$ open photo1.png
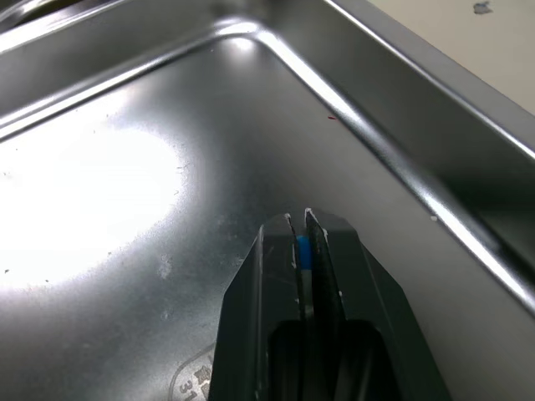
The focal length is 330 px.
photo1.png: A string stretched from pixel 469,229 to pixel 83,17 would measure 16.4 centimetres.
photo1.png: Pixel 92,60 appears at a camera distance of 13.9 centimetres.
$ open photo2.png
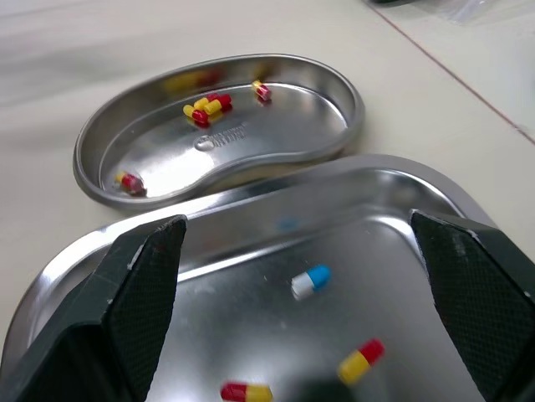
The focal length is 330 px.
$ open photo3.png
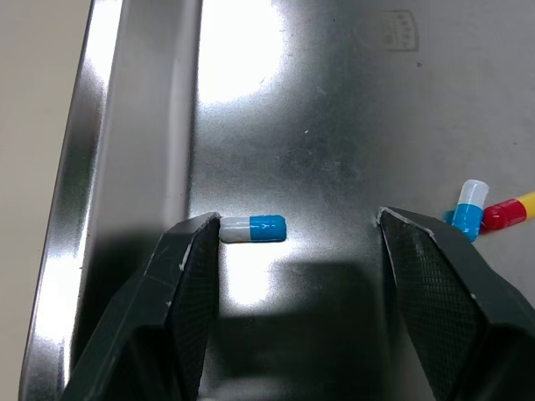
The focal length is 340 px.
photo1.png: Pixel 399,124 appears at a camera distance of 11.1 centimetres.
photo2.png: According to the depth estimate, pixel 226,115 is 24.4 centimetres from the camera.
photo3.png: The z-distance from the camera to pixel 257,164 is 10.8 centimetres.
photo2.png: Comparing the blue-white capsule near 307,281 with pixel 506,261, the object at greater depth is the blue-white capsule near 307,281.
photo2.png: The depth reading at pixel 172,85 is 24.1 centimetres.
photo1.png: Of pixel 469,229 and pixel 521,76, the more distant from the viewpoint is pixel 521,76.
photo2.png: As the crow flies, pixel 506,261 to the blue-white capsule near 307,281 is 10.2 centimetres.
